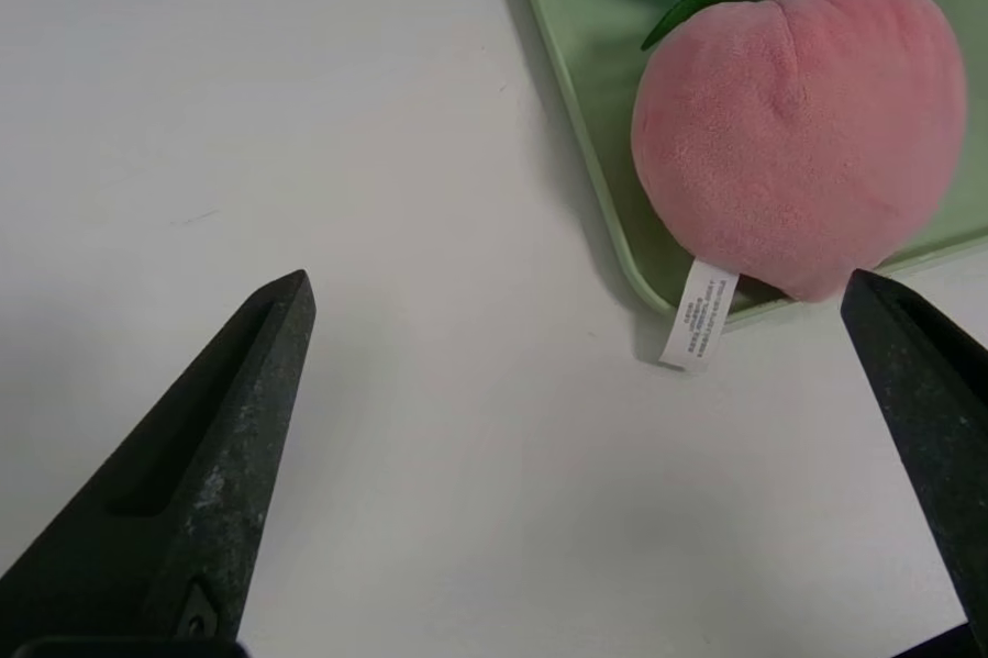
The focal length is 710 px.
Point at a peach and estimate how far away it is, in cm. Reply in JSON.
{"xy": [796, 131], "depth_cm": 21.8}
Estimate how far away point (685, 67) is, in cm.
23.3
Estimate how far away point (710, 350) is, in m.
0.270
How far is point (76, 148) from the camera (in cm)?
25.5
